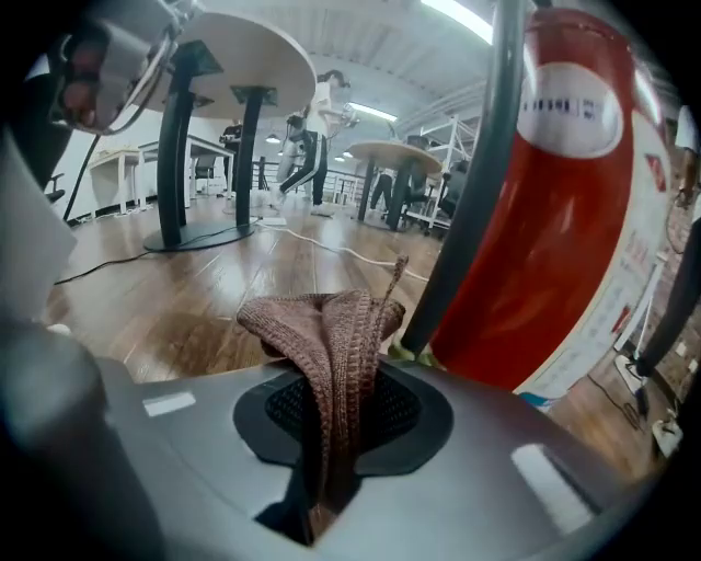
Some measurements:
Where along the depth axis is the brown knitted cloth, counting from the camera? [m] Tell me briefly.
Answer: The distance from the camera to the brown knitted cloth is 0.093 meters.
